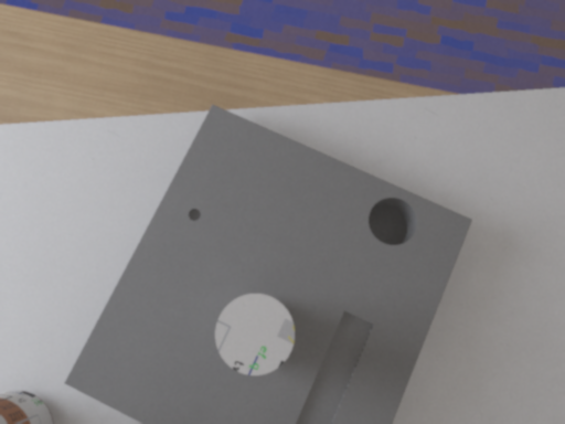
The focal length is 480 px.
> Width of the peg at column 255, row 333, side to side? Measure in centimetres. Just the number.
3.8
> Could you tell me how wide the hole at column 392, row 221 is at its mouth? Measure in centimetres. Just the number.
3.2
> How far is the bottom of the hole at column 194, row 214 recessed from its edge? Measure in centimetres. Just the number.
0.3
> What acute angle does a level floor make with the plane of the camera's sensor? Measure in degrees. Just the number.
12
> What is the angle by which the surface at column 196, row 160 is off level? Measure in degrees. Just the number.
0
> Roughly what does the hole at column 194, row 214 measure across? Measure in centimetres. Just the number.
0.8
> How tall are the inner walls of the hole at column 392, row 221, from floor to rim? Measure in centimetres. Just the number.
2.4
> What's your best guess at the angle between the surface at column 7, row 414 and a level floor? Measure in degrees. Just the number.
90
